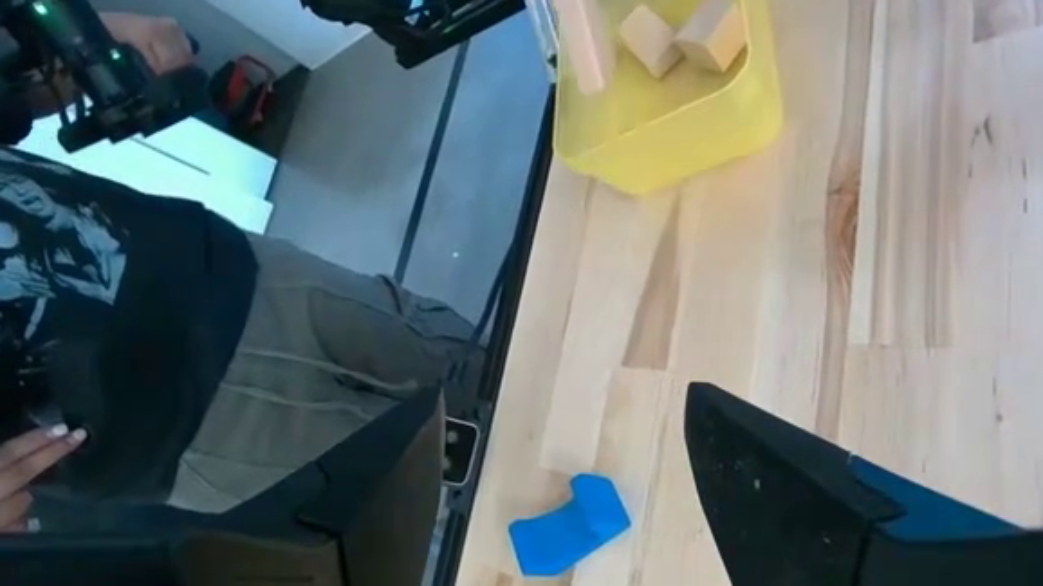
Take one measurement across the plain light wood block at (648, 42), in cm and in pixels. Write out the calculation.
Real span ≈ 3.0 cm
Opposite edges: (636, 55), (667, 24)
Span in the image = √((667 - 636)² + (55 - 24)²) = 44 px
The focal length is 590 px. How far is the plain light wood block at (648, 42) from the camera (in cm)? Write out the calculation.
Distance from the camera = focal length · real span / span in the image = 590 · 3.0 / 44 = 40.2 cm
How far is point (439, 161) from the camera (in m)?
2.263
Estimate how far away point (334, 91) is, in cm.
336.5
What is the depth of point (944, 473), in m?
0.238
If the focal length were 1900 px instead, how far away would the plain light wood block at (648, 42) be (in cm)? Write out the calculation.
Distance from the camera = focal length · real span / span in the image = 1900 · 3.0 / 44 = 129.5 cm
